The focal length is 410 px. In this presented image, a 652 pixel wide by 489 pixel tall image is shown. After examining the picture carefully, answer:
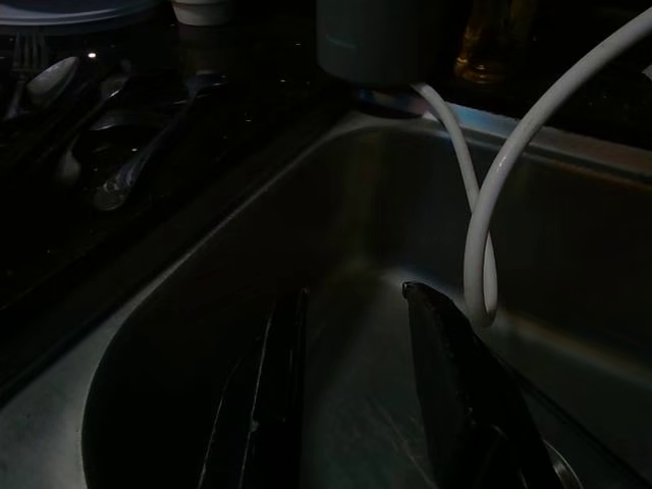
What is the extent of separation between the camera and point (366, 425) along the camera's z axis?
369 mm

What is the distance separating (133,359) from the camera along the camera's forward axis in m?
0.210

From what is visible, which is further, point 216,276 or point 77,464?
point 216,276

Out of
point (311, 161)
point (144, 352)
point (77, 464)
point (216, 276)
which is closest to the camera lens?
point (77, 464)

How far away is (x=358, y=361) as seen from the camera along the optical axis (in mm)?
410

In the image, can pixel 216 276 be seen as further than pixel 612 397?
No

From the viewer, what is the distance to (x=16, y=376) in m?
0.171

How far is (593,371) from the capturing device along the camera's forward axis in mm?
394

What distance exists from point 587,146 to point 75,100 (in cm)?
37.8

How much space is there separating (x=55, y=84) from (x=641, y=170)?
43.3 centimetres

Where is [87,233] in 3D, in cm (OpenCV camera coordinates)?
(-11.6, -0.1, 20.0)

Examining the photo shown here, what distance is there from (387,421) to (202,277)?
8.95 inches

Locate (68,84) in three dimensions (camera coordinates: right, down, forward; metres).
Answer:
(-0.182, -0.107, 0.292)

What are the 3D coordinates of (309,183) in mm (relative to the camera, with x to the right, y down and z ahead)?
(-13, -43, 339)

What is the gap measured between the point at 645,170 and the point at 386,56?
216mm

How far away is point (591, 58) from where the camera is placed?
8.23 inches

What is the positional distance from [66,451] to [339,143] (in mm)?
283

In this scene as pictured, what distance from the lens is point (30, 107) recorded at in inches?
10.75

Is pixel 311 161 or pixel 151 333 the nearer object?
pixel 151 333

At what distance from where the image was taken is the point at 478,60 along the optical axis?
0.360 meters

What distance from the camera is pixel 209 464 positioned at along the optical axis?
0.061 m

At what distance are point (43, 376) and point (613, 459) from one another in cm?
42.6

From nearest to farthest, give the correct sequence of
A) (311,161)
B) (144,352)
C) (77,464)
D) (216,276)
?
(77,464)
(144,352)
(216,276)
(311,161)
